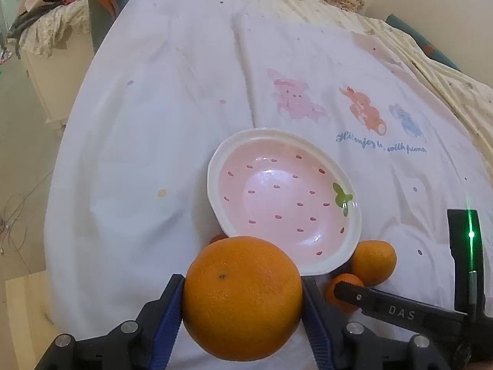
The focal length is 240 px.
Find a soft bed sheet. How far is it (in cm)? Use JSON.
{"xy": [213, 67], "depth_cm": 36.3}
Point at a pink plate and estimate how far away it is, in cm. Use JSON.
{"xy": [275, 187], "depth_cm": 29.5}
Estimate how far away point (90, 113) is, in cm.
25.8
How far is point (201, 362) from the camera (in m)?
0.180
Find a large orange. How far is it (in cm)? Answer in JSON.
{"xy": [243, 287], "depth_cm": 9.5}
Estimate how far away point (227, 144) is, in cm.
27.4
